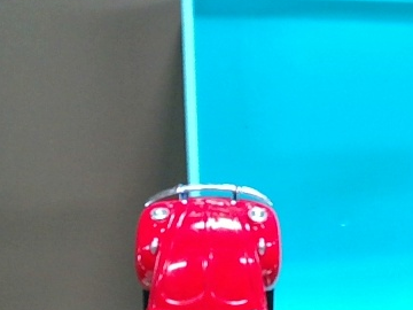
How far from the camera would you say the blue box at (364, 133) is?
A. 7.0in
B. 14.1in
=> B. 14.1in
Find the distance between the red beetle toy at (207, 308) and the camera.
A. 5.0in
B. 8.0in
C. 3.1in
D. 12.9in
=> A. 5.0in
How much distance lies between the blue box at (364, 133) and the red beetle toy at (207, 308), point to point?
A. 5.2in
B. 10.7in
C. 22.0in
D. 2.5in
=> B. 10.7in
Can you tell how far the spot at pixel (157, 267) is from the camera?
A. 5.4in
B. 9.5in
=> A. 5.4in
Check whether the distance from the camera to the spot at pixel (394, 169) is below 9in.
A. No
B. Yes
=> A. No
